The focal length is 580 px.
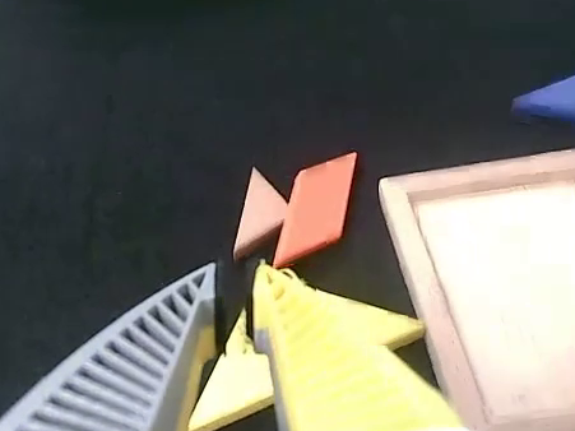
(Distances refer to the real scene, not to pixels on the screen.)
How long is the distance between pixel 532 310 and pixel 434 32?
175mm

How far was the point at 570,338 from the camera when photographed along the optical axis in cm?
22.5

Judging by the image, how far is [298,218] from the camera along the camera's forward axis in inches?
9.83

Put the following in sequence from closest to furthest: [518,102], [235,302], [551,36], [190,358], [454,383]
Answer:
[190,358] → [454,383] → [235,302] → [518,102] → [551,36]

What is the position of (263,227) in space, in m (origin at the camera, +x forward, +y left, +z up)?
(0.257, 0.011, -0.005)

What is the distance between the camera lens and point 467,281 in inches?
9.51

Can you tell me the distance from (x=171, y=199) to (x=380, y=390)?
203 millimetres

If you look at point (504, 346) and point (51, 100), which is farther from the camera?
point (51, 100)

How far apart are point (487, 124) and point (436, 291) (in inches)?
3.95

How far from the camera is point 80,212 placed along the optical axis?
0.906 ft

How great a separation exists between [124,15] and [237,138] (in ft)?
0.474

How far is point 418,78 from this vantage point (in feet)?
1.029

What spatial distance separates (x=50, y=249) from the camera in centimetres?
26.5

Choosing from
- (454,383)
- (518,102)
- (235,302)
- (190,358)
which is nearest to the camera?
(190,358)

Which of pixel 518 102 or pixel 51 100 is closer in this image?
pixel 518 102

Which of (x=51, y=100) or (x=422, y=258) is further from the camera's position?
(x=51, y=100)

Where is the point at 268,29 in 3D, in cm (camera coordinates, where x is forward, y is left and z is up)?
(35.0, 1.2, 11.4)

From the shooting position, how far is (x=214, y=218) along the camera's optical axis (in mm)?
269

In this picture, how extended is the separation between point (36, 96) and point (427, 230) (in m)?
0.233

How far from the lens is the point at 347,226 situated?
262 mm

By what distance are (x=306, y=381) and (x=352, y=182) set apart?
0.616ft

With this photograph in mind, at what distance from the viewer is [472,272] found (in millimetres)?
244

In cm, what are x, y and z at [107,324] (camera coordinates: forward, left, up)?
(24.1, 7.5, -4.5)
